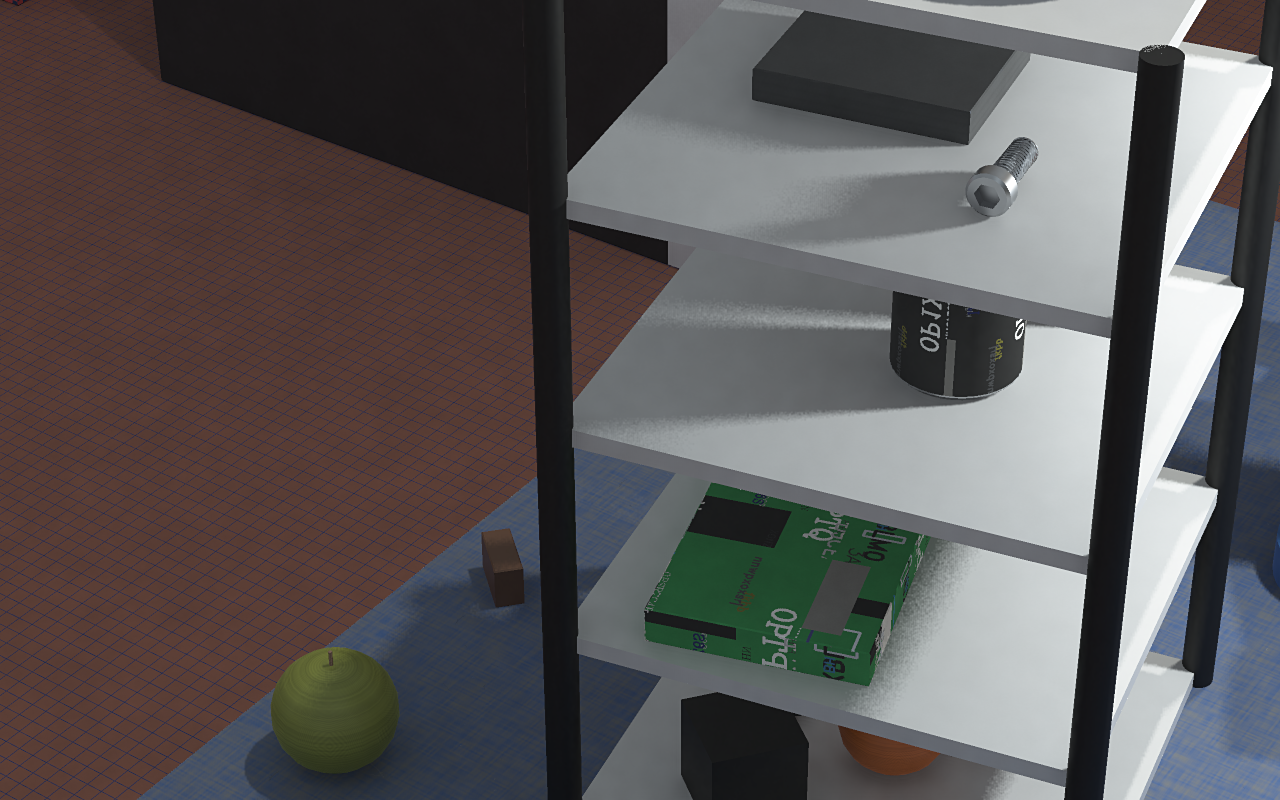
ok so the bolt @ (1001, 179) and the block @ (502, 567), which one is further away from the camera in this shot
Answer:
block
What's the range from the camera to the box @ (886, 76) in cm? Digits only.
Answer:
158
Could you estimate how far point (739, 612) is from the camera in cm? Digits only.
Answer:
166
